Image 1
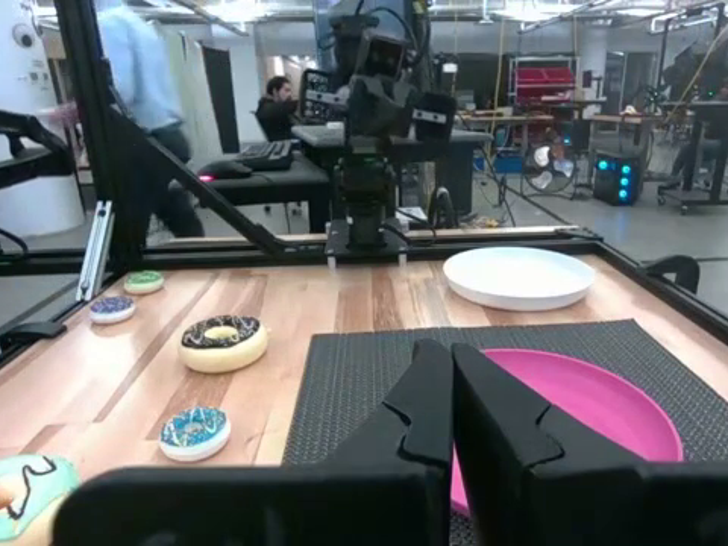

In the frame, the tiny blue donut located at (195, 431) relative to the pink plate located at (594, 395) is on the left.
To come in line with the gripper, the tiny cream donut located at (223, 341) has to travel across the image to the right.
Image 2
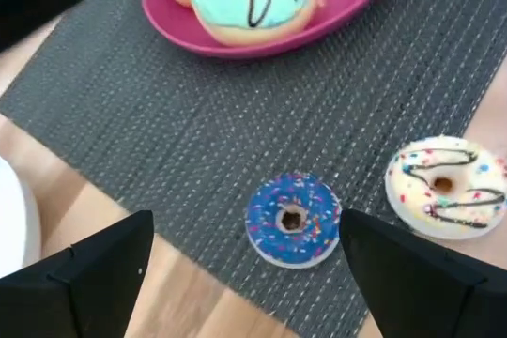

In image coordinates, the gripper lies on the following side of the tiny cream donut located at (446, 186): left.
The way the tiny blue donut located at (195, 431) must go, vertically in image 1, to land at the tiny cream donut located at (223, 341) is up.
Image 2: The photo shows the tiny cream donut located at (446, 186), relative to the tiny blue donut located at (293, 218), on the right.
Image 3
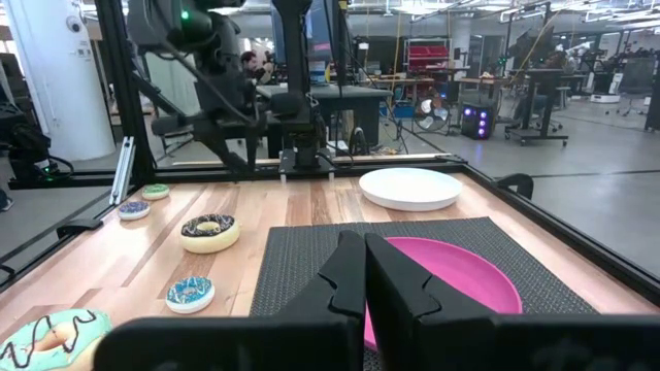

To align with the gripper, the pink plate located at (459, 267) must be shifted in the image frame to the left.
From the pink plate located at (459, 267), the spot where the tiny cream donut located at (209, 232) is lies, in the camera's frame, 0.318 meters left, 0.033 meters up and 0.064 meters forward.
